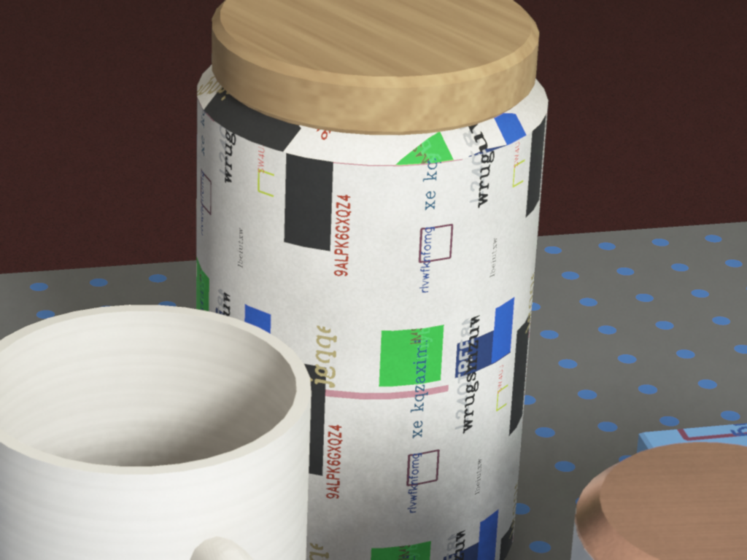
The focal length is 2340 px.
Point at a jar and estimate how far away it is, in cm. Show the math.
Location: (383, 250)
Edges: (196, 280), (533, 280)
Size in the image = 533 - 196 = 337 px
Real size ≈ 8.6 cm
Depth = focal length * real size / size in the image = 2340 * 8.6 / 337 = 59.7 cm
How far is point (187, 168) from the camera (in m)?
2.511
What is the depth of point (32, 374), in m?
0.512
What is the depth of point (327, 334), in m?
0.570
